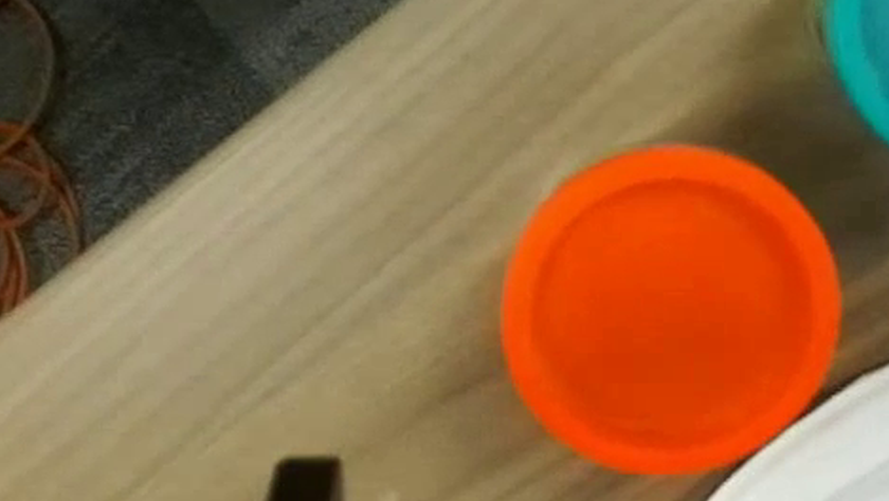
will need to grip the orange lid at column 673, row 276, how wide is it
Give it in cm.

about 5.1 cm

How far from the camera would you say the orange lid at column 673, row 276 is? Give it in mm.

about 213 mm

